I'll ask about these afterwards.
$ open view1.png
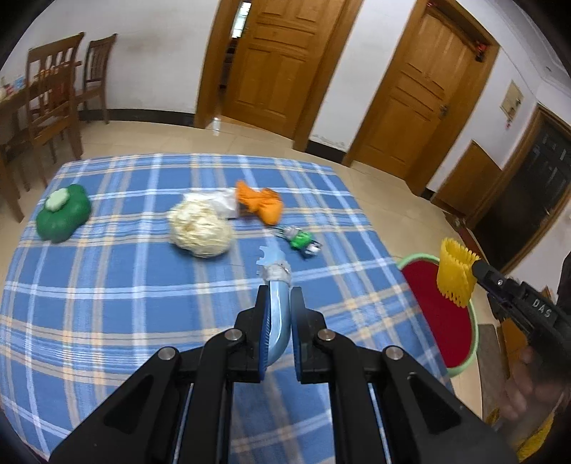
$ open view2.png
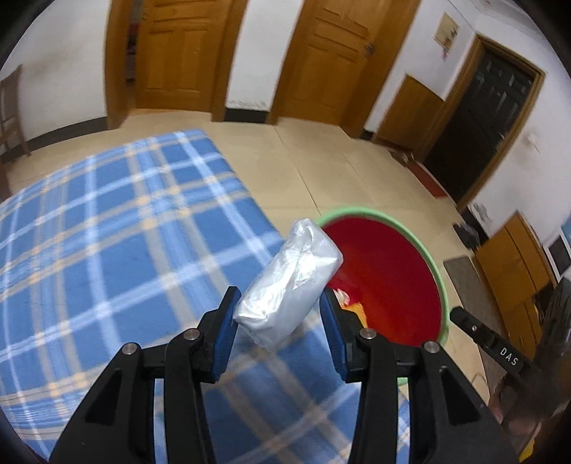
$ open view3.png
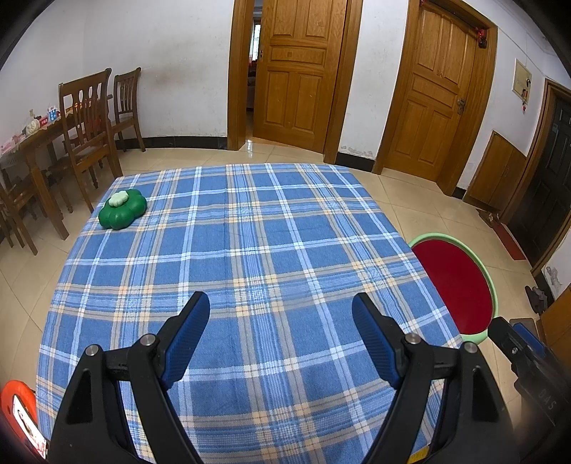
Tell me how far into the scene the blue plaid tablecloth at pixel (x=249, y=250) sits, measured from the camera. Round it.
Around 11 in
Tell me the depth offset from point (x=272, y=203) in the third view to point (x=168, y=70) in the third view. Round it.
Around 38 in
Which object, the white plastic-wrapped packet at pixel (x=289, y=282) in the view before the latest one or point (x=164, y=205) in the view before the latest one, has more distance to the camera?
Point (x=164, y=205) in the view before the latest one
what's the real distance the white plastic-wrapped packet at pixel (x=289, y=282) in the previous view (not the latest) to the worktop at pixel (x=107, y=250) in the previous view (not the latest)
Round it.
Around 7 in
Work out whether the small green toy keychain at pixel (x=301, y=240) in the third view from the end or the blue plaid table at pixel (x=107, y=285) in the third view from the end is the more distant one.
The small green toy keychain
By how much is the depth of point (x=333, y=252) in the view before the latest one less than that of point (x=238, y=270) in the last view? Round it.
6 in
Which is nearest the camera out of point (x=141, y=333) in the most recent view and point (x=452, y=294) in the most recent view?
Point (x=141, y=333) in the most recent view
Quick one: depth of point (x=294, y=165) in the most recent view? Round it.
Around 19 in
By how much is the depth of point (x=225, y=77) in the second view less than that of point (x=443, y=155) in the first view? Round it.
14 in
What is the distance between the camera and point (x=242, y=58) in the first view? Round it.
Around 58 in
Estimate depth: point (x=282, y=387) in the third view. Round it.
Around 6 in
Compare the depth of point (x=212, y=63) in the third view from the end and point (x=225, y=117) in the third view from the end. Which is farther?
Point (x=225, y=117) in the third view from the end
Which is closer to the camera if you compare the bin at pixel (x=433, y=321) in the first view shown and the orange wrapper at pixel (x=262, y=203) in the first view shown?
The orange wrapper
